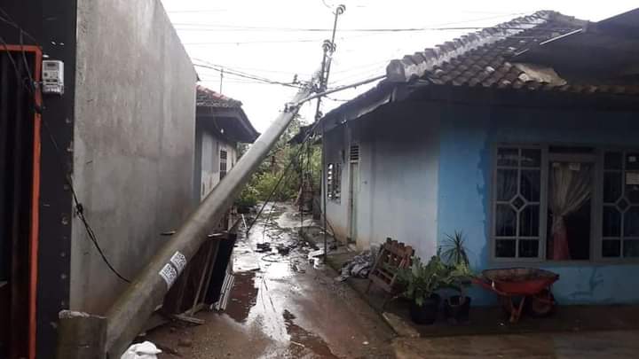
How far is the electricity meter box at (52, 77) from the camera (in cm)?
321.1
